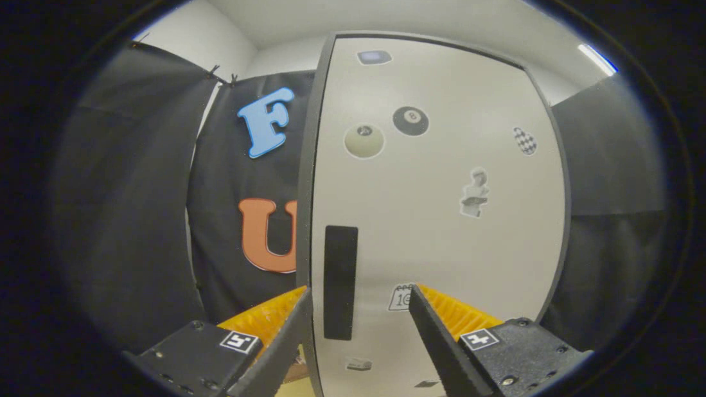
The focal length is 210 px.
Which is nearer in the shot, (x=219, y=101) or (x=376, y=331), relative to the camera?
(x=376, y=331)

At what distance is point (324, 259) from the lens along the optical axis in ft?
0.666

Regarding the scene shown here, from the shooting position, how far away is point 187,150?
2.422ft

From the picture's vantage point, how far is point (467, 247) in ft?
0.655

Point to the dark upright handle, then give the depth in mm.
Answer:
(341, 282), 200 mm

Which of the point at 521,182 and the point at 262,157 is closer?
the point at 521,182

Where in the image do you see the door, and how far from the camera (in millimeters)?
(438, 230), 204 millimeters

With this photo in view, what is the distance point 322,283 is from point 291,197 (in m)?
0.628

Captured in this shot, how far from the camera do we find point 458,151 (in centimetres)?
21.3

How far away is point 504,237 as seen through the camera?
19.8 centimetres

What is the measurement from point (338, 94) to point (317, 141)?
79 millimetres

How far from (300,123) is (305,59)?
978 mm

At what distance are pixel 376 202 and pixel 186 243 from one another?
0.974 meters

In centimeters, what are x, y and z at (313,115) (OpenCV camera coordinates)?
(-4.6, -11.0, 22.4)

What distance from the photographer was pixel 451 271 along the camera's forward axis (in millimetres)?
197

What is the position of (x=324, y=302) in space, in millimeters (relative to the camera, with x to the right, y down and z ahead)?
(-31, 126, 197)

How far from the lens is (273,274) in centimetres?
73.2

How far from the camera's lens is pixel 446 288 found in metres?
0.195
